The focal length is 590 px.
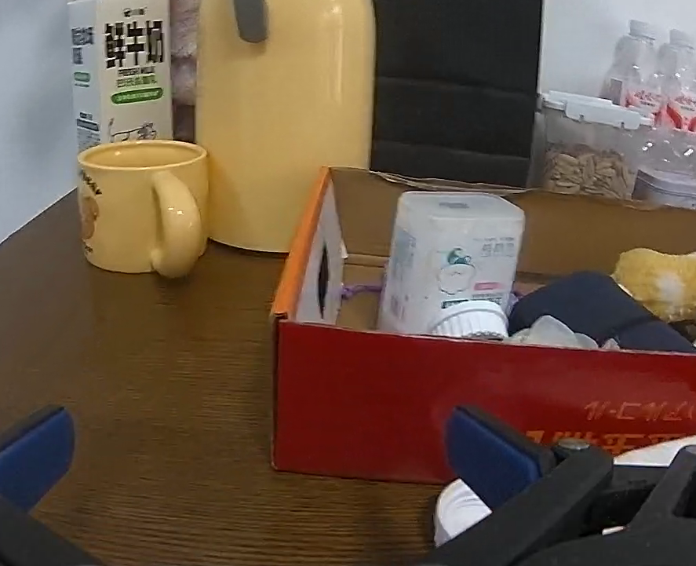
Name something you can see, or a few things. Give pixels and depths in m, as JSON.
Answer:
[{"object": "brown tabletop", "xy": [125, 393], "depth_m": 0.265}, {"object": "milk carton", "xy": [121, 56], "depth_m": 0.448}]

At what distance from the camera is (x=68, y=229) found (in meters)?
0.455

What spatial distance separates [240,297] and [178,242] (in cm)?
5.4

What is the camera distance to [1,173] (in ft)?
2.186

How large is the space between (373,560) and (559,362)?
9.5 cm

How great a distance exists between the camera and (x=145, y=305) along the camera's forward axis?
34.9 centimetres

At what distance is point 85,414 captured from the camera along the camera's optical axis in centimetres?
24.6

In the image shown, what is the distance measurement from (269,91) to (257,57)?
0.025 meters

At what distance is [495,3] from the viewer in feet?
1.629

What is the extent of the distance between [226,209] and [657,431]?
1.082 feet

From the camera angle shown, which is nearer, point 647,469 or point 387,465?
point 647,469

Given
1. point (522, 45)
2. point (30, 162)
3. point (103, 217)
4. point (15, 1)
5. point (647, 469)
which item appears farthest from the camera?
point (30, 162)

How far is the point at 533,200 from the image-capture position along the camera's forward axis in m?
0.405

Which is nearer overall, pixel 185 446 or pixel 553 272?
pixel 185 446

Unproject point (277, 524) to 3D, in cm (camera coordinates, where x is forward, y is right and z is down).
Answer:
(20.4, -2.4, 9.0)

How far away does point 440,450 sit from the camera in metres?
0.218

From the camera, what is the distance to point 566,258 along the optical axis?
0.424 m

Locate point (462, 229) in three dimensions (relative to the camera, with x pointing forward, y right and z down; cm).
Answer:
(27.8, 5.5, -2.5)
